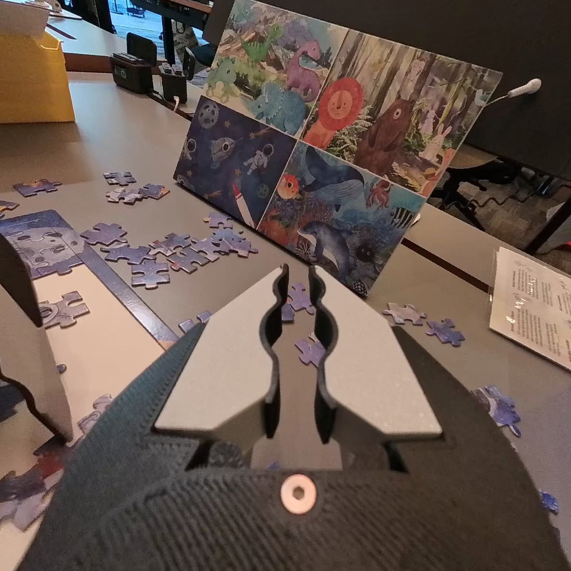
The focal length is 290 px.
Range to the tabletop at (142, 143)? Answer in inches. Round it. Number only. 19
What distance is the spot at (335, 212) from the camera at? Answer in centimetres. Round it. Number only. 31
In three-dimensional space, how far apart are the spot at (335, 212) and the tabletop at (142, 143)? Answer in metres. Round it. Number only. 0.36
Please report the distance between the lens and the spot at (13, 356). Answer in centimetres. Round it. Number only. 15
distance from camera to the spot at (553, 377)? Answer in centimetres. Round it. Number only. 27
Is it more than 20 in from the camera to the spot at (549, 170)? no
